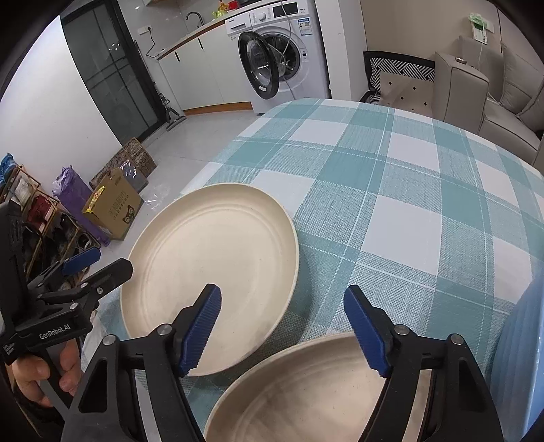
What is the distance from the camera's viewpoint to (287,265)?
163 millimetres

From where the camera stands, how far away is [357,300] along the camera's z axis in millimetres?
94

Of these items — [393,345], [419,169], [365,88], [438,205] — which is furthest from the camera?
[365,88]

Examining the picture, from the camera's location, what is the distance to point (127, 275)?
0.451 feet

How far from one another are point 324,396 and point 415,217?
182 mm

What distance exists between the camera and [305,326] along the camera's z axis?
151 millimetres

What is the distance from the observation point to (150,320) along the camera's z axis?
17.3cm

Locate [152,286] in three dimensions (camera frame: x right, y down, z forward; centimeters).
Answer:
(-14.7, 5.8, 19.9)

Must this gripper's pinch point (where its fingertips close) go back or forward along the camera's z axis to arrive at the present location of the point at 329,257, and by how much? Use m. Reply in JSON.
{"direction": "forward", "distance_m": 0.050}

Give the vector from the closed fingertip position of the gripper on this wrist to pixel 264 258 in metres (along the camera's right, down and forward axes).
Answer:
(-0.017, -0.016, 0.055)

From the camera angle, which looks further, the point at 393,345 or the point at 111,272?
the point at 111,272

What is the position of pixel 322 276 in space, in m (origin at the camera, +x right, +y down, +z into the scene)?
(0.034, 0.035, 0.171)

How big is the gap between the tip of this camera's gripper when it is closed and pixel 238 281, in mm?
66

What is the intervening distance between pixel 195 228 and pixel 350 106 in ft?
1.172

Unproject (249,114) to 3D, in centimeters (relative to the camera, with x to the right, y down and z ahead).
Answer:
(-26.7, -99.5, 149.9)

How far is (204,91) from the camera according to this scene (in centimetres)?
157.2

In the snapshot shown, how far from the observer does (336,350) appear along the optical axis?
0.116 m

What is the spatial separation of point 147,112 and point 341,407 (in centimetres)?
261.6

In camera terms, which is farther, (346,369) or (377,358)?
(346,369)

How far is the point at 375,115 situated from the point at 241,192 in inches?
11.34

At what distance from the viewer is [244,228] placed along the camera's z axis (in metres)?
0.207

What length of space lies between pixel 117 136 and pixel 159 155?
720 millimetres

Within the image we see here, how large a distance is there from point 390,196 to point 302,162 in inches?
4.74

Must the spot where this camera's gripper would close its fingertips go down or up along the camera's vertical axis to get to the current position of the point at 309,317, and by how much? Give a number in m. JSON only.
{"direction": "down", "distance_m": 0.028}

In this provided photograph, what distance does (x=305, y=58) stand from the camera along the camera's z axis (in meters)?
0.871

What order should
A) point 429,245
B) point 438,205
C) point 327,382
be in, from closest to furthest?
point 327,382, point 429,245, point 438,205

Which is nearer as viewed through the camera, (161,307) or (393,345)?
(393,345)
